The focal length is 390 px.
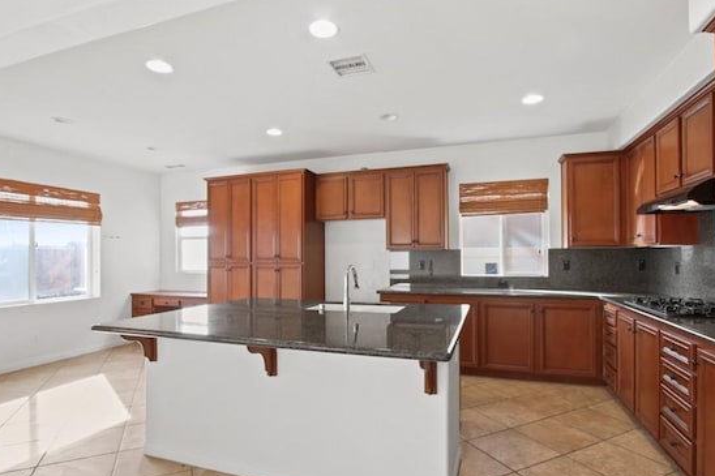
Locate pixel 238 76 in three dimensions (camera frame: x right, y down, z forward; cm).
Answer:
(-88, -119, 291)

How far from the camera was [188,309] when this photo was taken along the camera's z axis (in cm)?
281

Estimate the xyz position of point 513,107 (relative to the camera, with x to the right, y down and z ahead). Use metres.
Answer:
(1.42, -1.18, 3.54)

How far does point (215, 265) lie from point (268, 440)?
10.9ft

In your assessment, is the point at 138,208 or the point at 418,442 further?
the point at 138,208

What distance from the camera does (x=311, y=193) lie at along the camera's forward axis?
4920 mm

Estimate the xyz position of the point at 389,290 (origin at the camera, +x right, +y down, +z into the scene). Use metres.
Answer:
(0.36, 0.59, 4.35)

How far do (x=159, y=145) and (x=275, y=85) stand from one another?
2.38 metres

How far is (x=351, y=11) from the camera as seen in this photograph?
84.4 inches

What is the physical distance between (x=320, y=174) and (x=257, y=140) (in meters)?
0.94

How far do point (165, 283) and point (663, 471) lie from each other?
636cm

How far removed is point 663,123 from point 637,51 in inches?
28.5

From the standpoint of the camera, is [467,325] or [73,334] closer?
[467,325]

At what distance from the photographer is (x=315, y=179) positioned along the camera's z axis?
5015 millimetres

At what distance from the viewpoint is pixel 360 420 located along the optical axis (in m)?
2.02

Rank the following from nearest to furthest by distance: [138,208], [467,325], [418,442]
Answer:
1. [418,442]
2. [467,325]
3. [138,208]

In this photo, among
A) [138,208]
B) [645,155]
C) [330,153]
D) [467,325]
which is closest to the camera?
[645,155]

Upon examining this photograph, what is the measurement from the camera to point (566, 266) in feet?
14.0

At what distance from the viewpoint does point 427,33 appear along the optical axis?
7.71 feet

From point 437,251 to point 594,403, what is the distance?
2.19 m

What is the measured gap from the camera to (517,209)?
445 cm

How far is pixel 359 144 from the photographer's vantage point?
466 cm

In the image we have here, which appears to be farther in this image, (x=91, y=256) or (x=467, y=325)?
(x=91, y=256)
